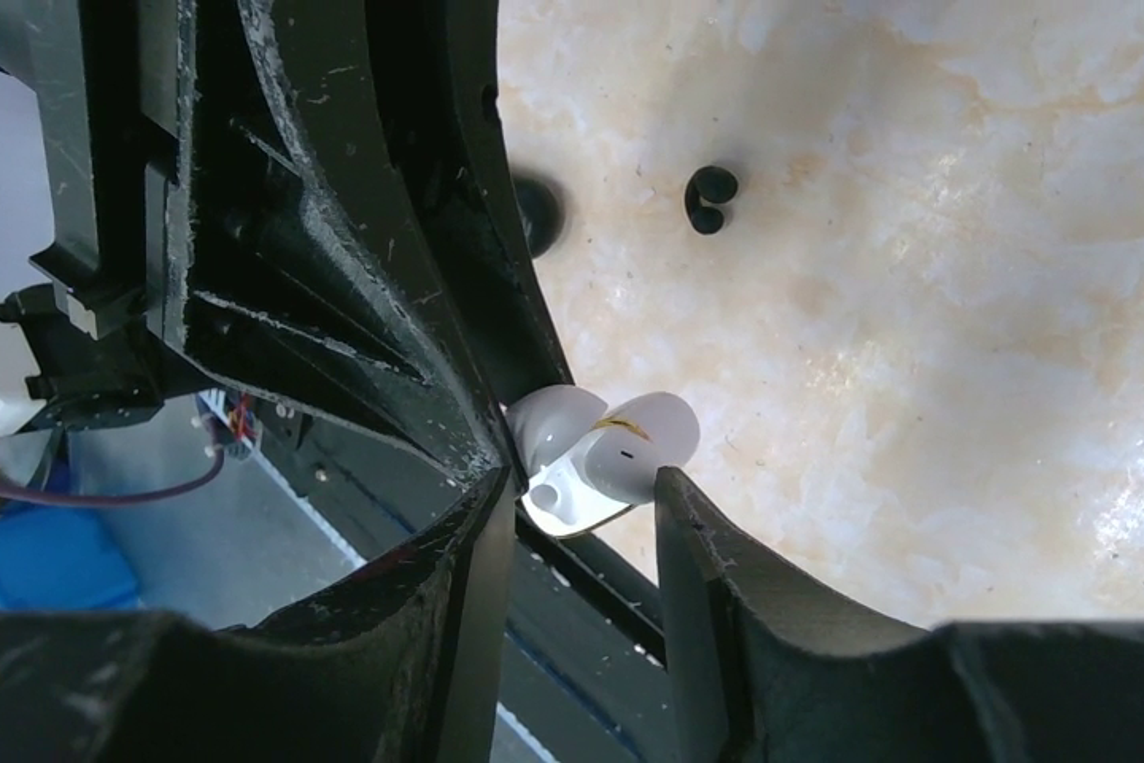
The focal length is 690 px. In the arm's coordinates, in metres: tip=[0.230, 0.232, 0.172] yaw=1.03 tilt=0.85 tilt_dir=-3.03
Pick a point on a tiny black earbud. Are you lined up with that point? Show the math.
Tiny black earbud: at (712, 186)
Where the gripper would land if it went straight down: (588, 478)
Gap right in the picture ≈ -0.040 m (measured parallel to the ground, though from here the point appears right of the landing spot)
Gap up in the picture ≈ 0.069 m
Picture right, in the arm's axes = (cos(yaw), sin(yaw)) = (cos(1.03), sin(1.03)) = (0.515, 0.857)
Picture up, in the arm's axes = (-sin(yaw), cos(yaw)) = (-0.857, 0.515)
Move = gap right × picture right + gap up × picture up = -0.040 × (0.515, 0.857) + 0.069 × (-0.857, 0.515) = (-0.080, 0.001) m
Goal = tip + move = (0.230, 0.232) + (-0.080, 0.001) = (0.150, 0.233) m
Distance to move = √((-0.080)² + 0.001²) = 0.080 m
Lined up (within 0.02 m)? 0.080 ≥ 0.02, so no
